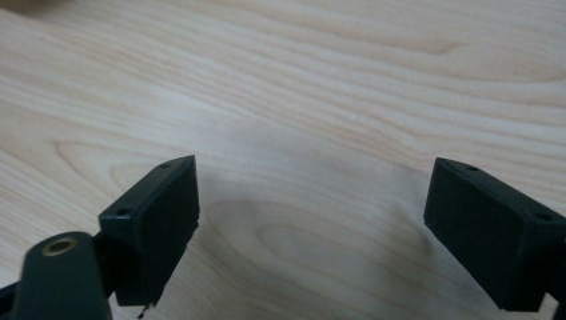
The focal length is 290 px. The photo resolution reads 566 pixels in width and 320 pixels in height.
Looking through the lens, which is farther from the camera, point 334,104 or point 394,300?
point 334,104

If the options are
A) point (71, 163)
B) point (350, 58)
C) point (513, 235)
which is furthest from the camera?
point (350, 58)

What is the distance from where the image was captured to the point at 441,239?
0.308ft

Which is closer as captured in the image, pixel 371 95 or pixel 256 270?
pixel 256 270

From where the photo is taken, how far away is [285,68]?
146 mm

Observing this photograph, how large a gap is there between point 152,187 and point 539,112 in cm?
16.3

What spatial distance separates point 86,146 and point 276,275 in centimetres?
10.0

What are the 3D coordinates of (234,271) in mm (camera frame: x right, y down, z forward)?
(-17, 40, 104)

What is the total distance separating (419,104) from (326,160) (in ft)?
0.175

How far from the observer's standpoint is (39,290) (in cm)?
4.9

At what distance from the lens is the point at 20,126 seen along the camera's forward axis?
0.438ft

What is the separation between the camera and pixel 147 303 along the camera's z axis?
0.067 m

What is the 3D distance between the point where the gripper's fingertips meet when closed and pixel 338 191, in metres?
0.015

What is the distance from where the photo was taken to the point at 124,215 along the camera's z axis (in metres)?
0.061

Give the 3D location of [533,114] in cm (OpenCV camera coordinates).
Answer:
(11.4, -2.1, 13.1)

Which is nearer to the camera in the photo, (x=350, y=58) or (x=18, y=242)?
(x=18, y=242)

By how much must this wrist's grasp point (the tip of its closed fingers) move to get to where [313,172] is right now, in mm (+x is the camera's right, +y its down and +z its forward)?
(4, -1, 8)

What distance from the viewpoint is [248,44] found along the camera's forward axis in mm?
154

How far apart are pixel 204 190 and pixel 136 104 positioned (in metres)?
0.057

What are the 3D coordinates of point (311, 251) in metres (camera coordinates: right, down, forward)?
(0.011, 0.034, 0.107)

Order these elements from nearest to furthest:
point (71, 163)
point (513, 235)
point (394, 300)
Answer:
1. point (513, 235)
2. point (394, 300)
3. point (71, 163)

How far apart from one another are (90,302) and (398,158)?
0.369ft

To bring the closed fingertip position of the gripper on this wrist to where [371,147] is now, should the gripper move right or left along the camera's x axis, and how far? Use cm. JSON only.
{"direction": "right", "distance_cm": 3.0}

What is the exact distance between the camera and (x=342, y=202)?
0.115 m

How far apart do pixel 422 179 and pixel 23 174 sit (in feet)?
0.549

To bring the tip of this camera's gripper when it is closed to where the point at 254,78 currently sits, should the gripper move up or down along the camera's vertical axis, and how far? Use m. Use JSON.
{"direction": "up", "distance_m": 0.047}

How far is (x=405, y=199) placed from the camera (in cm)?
11.4
